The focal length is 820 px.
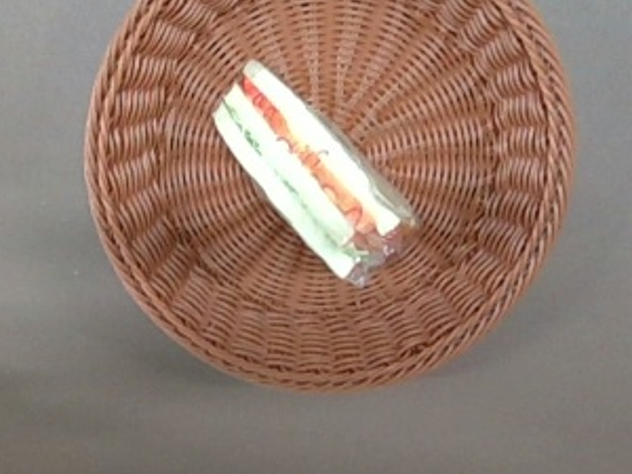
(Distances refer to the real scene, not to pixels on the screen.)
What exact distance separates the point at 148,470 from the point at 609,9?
452mm

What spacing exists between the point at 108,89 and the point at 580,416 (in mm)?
401

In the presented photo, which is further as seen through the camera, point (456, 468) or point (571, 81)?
point (456, 468)

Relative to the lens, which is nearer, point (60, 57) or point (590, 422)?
point (60, 57)

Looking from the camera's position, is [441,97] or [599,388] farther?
[599,388]

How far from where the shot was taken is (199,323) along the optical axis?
21.02 inches

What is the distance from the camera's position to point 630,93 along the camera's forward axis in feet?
1.807

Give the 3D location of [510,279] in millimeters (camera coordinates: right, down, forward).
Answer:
(120, 27, 516)

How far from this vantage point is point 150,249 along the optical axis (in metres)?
0.530

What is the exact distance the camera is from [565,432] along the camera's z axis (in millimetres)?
603

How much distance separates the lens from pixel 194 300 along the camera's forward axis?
1.773 feet

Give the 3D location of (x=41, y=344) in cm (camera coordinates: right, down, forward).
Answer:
(-20.1, 7.9, 58.1)

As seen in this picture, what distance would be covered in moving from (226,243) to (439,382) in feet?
0.607

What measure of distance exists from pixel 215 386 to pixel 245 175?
0.160 metres

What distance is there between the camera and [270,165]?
0.473 metres

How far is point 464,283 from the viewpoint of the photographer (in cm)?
54.2

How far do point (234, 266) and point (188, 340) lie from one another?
0.063 m

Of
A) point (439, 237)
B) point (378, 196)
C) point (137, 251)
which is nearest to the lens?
point (378, 196)

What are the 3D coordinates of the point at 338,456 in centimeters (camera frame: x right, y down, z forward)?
(1.6, 16.5, 60.5)

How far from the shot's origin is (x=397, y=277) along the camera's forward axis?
561mm

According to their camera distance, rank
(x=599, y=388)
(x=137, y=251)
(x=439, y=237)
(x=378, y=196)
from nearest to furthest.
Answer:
1. (x=378, y=196)
2. (x=137, y=251)
3. (x=439, y=237)
4. (x=599, y=388)

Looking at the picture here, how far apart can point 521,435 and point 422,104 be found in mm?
255

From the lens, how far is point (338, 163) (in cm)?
45.1
